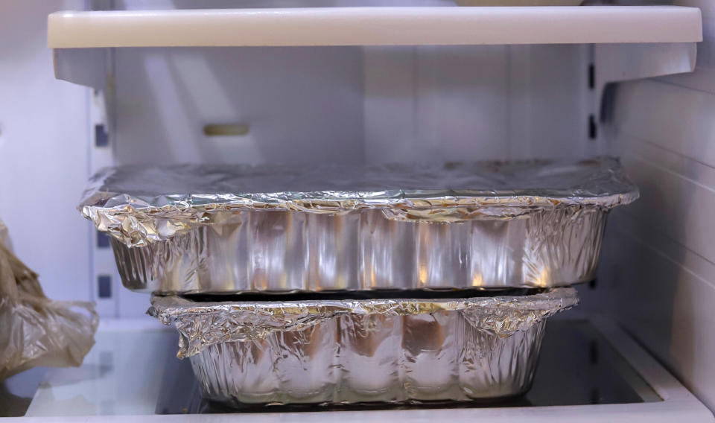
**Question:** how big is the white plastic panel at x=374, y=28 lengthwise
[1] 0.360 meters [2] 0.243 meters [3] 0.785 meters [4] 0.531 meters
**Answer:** 1

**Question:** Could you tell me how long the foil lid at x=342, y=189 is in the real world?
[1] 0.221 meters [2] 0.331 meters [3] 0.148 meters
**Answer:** 2

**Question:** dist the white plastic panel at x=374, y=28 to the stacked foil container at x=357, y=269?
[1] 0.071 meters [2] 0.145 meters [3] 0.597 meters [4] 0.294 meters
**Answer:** 2

